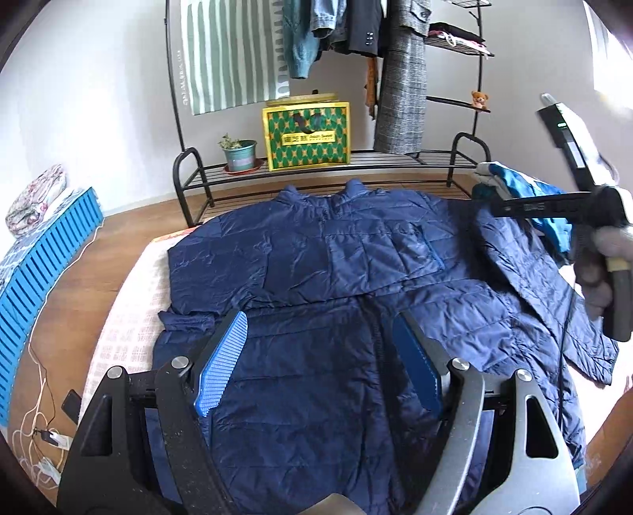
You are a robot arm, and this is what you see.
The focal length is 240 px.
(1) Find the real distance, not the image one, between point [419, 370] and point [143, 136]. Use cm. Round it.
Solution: 173 cm
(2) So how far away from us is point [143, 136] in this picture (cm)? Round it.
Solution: 113 cm
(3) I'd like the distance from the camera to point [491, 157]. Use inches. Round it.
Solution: 48 in
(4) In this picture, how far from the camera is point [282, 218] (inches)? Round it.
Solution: 19 in
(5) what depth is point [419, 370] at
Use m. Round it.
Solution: 0.08 m
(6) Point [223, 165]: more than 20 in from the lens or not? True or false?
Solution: true
